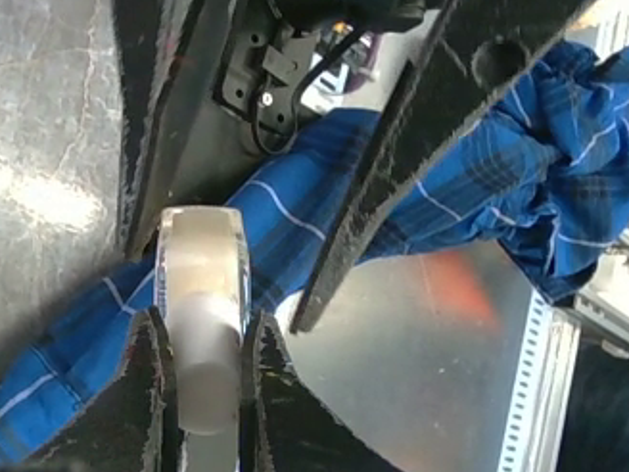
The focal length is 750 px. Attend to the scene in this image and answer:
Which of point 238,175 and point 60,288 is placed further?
point 238,175

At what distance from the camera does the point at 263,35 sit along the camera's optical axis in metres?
0.506

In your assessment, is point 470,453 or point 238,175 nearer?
point 238,175

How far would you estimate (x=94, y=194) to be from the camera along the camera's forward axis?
0.425m

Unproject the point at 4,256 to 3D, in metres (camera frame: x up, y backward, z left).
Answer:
(-0.011, -0.386, 0.166)

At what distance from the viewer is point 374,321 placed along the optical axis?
2.036 ft

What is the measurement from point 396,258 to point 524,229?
0.132 m

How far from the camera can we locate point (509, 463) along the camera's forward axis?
2.583ft

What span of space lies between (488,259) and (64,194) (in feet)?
1.498

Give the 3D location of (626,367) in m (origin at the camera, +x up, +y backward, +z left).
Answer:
(-0.179, -1.075, -0.419)

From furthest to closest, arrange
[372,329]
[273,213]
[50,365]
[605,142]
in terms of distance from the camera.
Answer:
[605,142], [372,329], [273,213], [50,365]

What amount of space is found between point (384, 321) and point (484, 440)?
206 mm

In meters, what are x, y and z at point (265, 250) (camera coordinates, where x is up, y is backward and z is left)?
(-0.009, -0.453, 0.030)

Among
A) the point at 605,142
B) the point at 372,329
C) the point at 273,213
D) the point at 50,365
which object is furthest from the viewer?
the point at 605,142

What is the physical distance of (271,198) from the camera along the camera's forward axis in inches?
18.46

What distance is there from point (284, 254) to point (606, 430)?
2.440 feet

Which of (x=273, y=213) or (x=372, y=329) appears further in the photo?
(x=372, y=329)

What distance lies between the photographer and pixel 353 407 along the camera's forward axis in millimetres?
606

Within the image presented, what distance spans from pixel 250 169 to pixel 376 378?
0.218 m

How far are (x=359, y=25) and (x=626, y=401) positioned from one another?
0.752 m

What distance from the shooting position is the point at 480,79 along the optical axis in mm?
132

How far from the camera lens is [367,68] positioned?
0.597 metres

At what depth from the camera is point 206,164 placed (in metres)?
0.486
